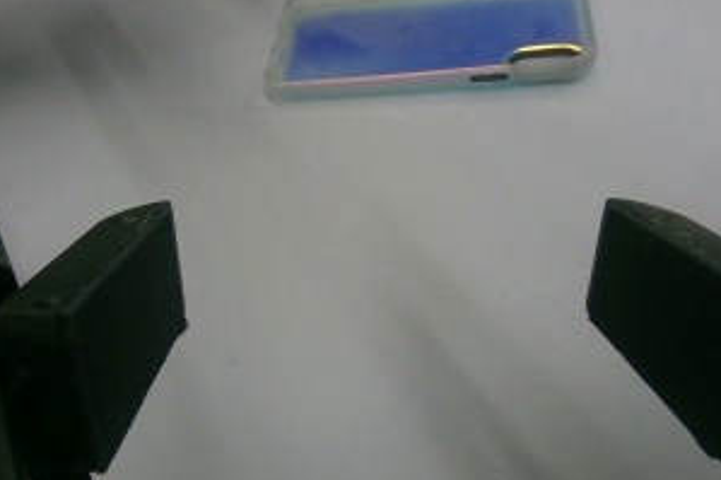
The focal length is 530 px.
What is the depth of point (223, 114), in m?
0.252
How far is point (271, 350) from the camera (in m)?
0.180
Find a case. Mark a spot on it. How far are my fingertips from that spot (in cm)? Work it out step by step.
Where the fingertips would meet: pixel (390, 271), depth ~ 11.2 cm
Case: pixel (430, 32), depth ~ 25.1 cm
Ahead = object depth - fingertip depth = 25.1 - 11.2 = 13.9 cm
Right of the fingertips ~ 3.0 cm
Down from the fingertips ~ -10.7 cm
Straight-line distance = sqrt(ahead**2 + right**2 + down**2) = sqrt(13.9**2 + 3.0**2 + (-10.7)**2) = 17.8 cm
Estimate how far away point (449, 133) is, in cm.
21.6
